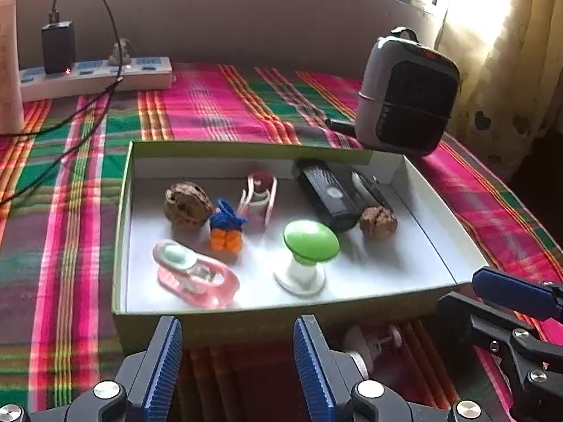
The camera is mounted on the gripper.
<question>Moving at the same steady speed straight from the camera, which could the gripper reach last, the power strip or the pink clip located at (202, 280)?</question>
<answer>The power strip</answer>
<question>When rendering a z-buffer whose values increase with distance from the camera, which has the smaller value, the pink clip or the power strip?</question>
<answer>The pink clip</answer>
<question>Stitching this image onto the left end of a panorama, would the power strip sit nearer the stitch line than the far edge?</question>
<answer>No</answer>
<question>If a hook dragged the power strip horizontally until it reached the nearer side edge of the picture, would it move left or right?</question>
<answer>Left</answer>
